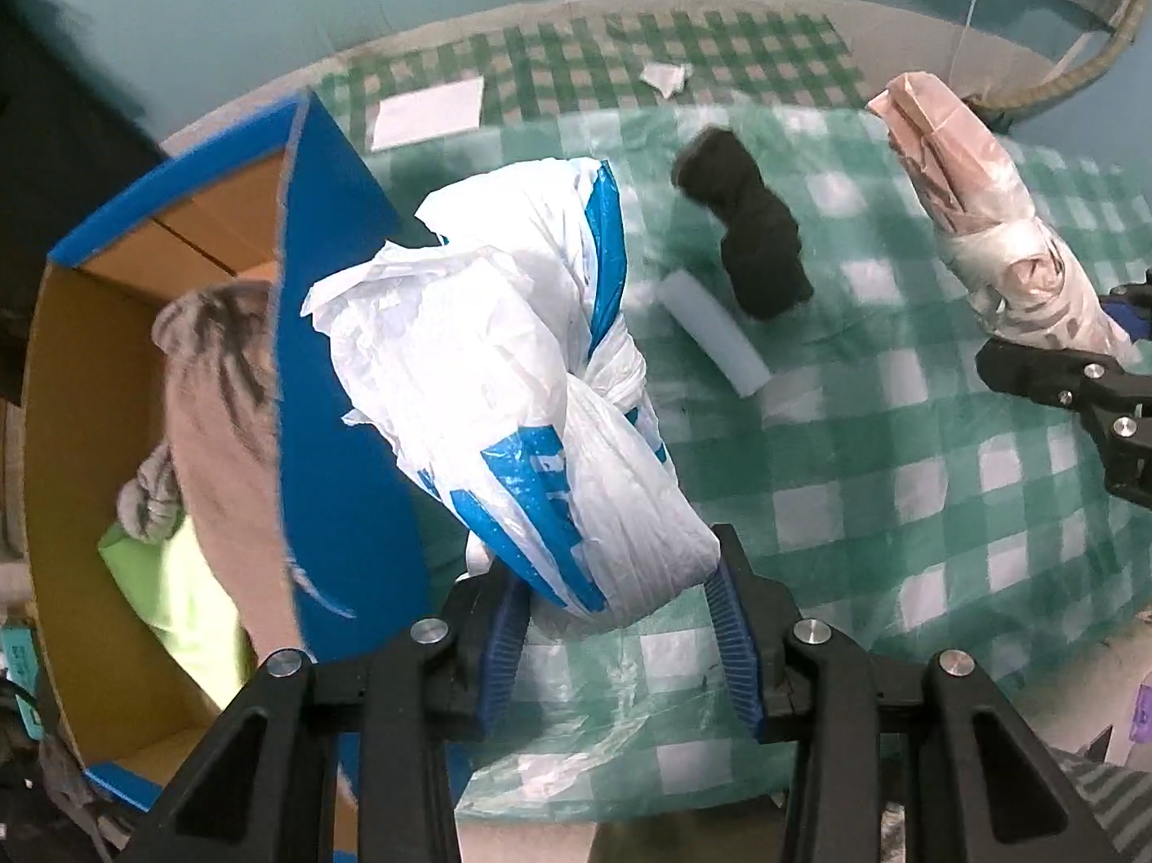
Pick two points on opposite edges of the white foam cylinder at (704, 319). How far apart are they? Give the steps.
Physical size ≈ 7.0 cm
Edge pixels: (667, 275), (762, 387)
Size in pixels = √((762 − 667)² + (387 − 275)²) = 147 px
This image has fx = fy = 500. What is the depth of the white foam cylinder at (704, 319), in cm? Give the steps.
Distance from the camera = focal length × physical size / size in pixels = 500 × 7.0 / 147 = 23.8 cm
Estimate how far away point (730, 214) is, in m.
0.222
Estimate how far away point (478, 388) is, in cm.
8.1
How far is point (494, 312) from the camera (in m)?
0.080
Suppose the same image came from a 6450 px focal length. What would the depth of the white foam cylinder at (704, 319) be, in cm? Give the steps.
Distance from the camera = focal length × physical size / size in pixels = 6450 × 7.0 / 147 = 307.1 cm
